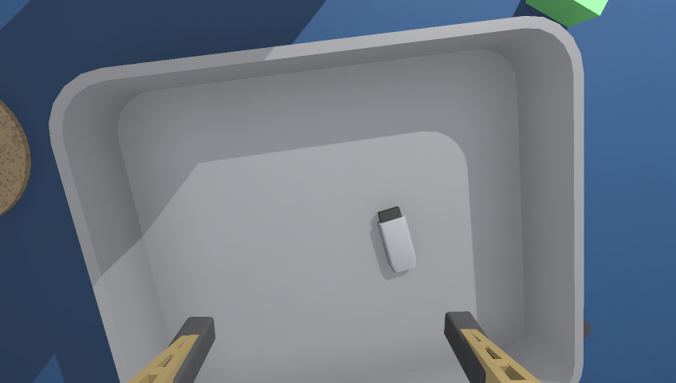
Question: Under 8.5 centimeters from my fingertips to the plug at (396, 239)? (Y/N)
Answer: N.

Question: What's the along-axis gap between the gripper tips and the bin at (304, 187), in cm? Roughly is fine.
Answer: Counting only the direction the gripper points, the bin at (304, 187) is ahead of the jaw tips by 10 centimeters.

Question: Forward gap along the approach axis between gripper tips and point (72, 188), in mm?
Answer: The forward distance from the fingertips along the gripper's pointing direction to point (72, 188) is 48 millimeters.

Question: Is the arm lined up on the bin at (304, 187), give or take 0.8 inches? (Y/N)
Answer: N.

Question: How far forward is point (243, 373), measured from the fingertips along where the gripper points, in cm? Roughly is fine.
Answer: Along the tool axis, point (243, 373) sits beyond the tool tip by 10 centimeters.

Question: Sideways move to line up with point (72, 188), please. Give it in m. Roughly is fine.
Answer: To be in line with point (72, 188), the fingertips should slide 0.12 meters left.

